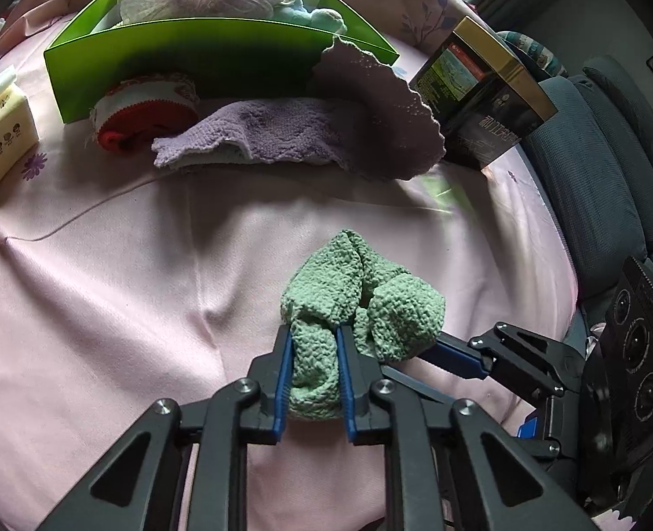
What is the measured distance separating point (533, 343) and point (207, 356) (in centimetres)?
18.4

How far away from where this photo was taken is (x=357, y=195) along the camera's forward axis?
0.18m

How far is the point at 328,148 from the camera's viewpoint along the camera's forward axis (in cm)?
15.9

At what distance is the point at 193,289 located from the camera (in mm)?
118

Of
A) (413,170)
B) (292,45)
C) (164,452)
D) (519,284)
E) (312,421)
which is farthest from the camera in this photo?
(519,284)

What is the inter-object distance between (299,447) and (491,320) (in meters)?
0.18

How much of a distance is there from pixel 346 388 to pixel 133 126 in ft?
0.56

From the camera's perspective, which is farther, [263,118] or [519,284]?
[519,284]

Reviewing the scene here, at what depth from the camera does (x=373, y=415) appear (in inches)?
2.73

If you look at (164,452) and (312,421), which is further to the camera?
(312,421)

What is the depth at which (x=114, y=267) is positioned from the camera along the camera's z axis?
0.343 ft

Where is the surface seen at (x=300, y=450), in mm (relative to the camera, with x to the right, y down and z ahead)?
(-12, 90, 109)

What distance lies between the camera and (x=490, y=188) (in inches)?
11.61

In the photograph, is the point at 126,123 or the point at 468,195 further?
the point at 468,195

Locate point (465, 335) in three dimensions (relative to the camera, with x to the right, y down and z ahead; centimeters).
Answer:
(10.5, 5.2, 17.9)

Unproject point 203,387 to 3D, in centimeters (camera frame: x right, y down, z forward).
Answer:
(-5.4, 5.4, 10.1)

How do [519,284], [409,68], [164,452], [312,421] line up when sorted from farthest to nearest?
[409,68], [519,284], [312,421], [164,452]

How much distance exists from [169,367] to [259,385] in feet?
0.17

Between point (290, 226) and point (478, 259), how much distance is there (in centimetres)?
17.4

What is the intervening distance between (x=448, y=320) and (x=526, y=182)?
48.1 cm

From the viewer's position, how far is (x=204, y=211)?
0.14 meters

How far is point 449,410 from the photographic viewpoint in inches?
2.68

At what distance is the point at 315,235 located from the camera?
158 millimetres
